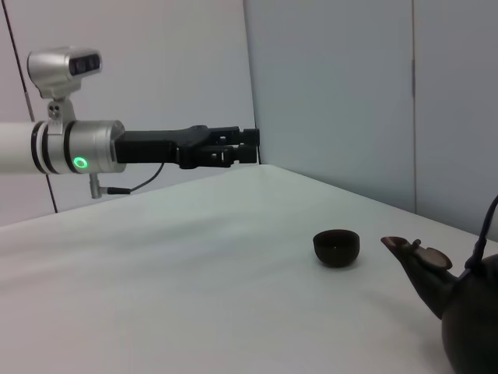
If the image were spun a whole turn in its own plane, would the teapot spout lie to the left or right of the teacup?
right
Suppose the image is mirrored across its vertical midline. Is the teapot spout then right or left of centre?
left
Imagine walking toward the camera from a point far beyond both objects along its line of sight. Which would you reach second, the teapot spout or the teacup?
the teapot spout
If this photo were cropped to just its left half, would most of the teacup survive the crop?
no
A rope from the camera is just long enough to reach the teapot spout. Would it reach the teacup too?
no
